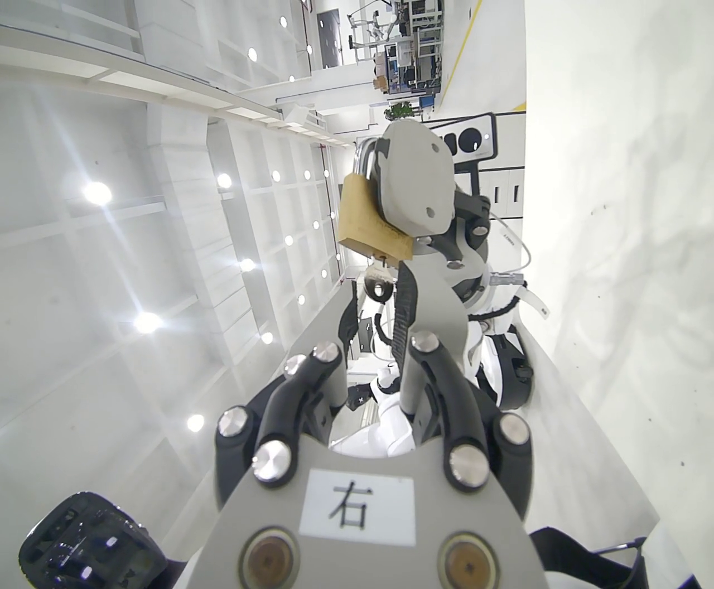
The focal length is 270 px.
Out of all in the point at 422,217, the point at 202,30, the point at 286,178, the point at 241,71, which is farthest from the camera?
the point at 286,178

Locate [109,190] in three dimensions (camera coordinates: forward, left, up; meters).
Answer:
(2.815, 2.881, 1.036)

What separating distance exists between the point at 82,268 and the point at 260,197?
109.77 inches

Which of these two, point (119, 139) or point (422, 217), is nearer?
point (422, 217)

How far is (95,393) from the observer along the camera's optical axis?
2.71 m

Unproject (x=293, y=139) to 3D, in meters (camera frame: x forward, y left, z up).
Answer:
(5.760, 1.514, 3.129)

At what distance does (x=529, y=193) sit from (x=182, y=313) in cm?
421.3

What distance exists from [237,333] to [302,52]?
6.13 m

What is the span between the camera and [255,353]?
15.094 feet

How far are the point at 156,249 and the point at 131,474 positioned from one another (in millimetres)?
2744

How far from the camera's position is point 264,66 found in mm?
4894

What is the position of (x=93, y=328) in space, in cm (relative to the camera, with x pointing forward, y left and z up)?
(270.6, 296.1, -51.4)

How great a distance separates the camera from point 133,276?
3026 mm

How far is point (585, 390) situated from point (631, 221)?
0.761ft

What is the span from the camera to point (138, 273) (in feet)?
10.12

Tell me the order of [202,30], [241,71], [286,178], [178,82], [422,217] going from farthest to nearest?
[286,178] → [241,71] → [202,30] → [178,82] → [422,217]

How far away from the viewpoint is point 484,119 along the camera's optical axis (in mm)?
204

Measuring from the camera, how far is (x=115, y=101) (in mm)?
2824

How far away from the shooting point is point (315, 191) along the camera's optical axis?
6.35 meters

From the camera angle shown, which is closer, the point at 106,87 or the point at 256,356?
the point at 106,87

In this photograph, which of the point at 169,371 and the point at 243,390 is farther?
the point at 243,390

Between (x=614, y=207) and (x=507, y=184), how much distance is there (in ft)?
6.00

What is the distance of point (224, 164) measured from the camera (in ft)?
13.93
